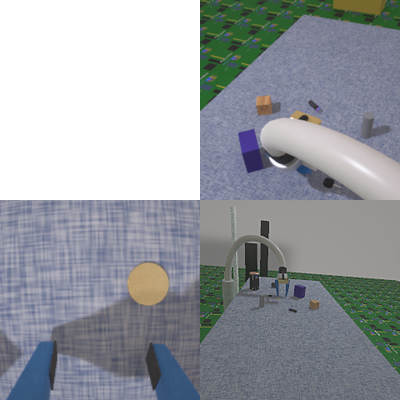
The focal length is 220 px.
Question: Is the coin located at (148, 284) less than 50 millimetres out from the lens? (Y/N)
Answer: N.

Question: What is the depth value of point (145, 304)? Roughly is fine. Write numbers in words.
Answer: One hundred six millimetres.

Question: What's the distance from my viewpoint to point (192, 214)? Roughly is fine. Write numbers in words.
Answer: One hundred three millimetres.

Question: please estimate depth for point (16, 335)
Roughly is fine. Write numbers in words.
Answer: One hundred ten millimetres.

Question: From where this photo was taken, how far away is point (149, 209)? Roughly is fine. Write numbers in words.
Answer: One hundred three millimetres.

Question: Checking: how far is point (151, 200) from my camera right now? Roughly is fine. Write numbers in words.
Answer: One hundred two millimetres.

